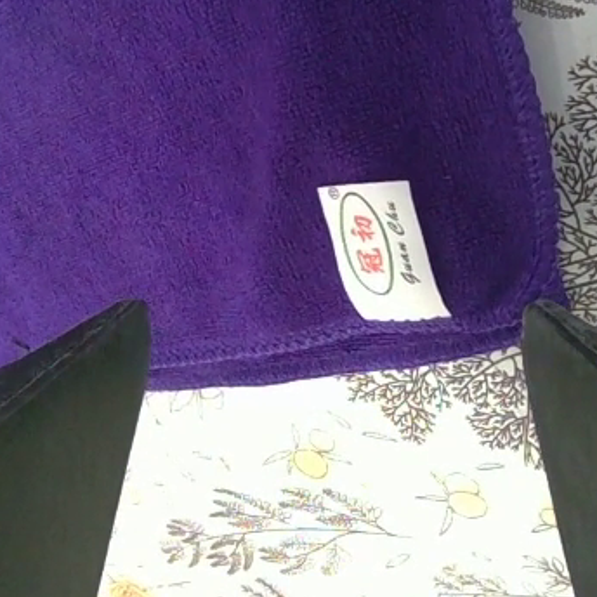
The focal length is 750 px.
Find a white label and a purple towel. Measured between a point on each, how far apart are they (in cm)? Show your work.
White label: pixel (384, 268), depth ≈ 16.9 cm
Purple towel: pixel (170, 28), depth ≈ 17.1 cm
Gap across the image ≈ 7.3 cm
Depth gap = 17.1 - 16.9 = 0.2 cm
Distance = sqrt(gap across the image^2 + depth gap^2) = sqrt(7.3^2 + 0.2^2) = 7.3 cm
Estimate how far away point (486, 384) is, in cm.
18.2
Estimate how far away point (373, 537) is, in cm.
22.2
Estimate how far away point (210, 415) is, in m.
0.234
